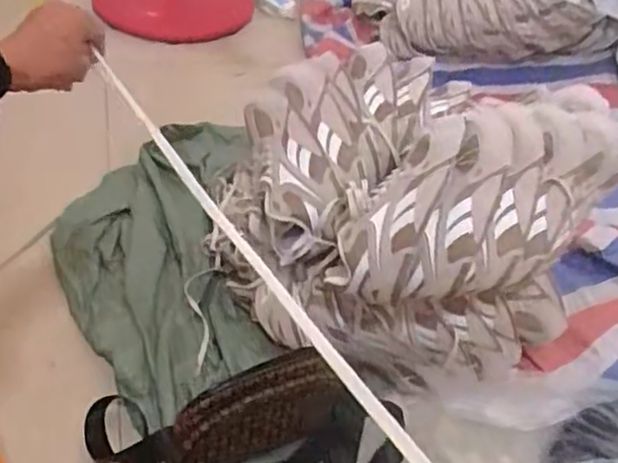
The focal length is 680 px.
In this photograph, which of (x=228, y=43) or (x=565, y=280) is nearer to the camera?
(x=565, y=280)

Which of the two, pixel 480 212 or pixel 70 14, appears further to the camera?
pixel 480 212

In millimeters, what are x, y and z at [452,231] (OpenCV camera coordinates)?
(160, 0, 784)

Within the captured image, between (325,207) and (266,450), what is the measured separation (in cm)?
32.9

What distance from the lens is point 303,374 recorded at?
80.8 centimetres

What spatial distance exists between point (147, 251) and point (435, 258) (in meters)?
0.544

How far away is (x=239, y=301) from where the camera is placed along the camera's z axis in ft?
3.332

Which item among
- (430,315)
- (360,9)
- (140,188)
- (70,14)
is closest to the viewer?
(70,14)

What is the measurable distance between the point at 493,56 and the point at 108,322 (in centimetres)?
116.4

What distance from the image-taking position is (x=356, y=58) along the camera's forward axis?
1.020m

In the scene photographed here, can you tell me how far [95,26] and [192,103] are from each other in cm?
106.0

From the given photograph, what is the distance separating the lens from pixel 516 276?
82.5 centimetres

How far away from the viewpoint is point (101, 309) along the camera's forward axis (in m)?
1.028

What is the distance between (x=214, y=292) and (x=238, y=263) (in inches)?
2.90

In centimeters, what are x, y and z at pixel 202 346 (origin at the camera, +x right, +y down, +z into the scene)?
(-15.0, 16.2, 94.8)

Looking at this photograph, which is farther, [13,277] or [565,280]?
[565,280]

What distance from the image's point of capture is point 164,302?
3.496 feet

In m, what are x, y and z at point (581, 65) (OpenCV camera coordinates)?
(0.670, -0.411, 1.760)

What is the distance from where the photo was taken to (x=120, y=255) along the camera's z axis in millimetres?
1139

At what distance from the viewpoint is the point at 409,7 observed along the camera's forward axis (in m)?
1.652

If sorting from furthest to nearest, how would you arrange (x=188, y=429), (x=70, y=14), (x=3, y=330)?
(x=3, y=330)
(x=188, y=429)
(x=70, y=14)

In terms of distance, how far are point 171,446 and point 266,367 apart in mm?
142

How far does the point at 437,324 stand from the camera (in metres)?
0.929
